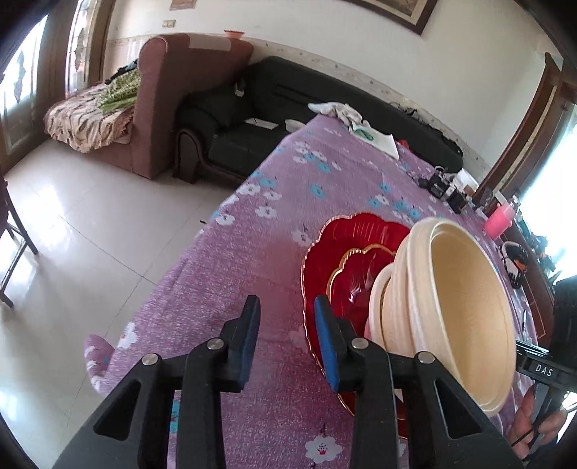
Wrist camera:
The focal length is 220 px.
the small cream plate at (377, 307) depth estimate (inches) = 4.4
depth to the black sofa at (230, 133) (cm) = 110.2
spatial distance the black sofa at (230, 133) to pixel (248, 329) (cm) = 123.8
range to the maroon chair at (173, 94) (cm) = 89.2
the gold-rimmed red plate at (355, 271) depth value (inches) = 6.1
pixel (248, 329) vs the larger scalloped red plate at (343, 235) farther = larger scalloped red plate at (343, 235)
